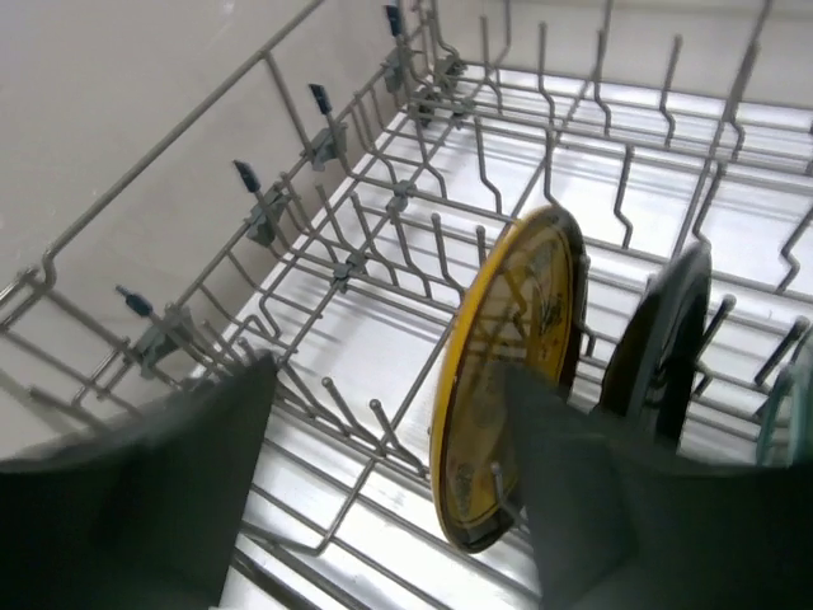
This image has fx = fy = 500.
> Hit the rack at column 658, row 168 sideways toward the farthest side edge of the frame. Which way is that, left or right?
Left
> To keep the part of the rack at column 658, row 168 in view, which half of the photo should you cover, the left or right?
Left
